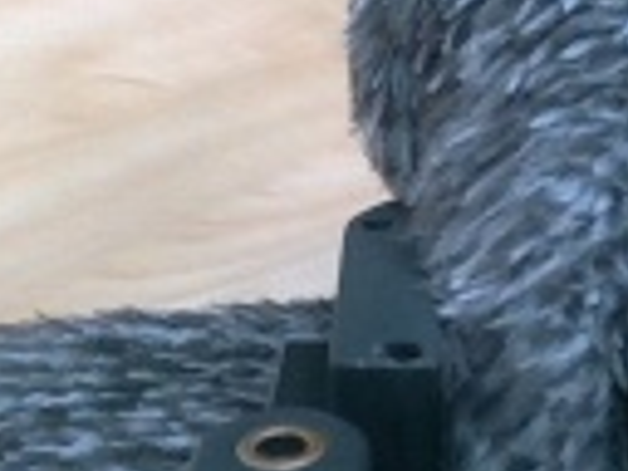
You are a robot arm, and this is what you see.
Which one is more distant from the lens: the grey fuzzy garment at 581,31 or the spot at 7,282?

spot at 7,282

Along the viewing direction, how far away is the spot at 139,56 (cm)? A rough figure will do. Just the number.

33

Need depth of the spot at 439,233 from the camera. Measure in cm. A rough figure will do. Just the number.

10

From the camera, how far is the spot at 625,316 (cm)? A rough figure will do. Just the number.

9

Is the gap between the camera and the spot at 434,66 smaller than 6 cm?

No

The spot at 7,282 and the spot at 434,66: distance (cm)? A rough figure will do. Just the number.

19

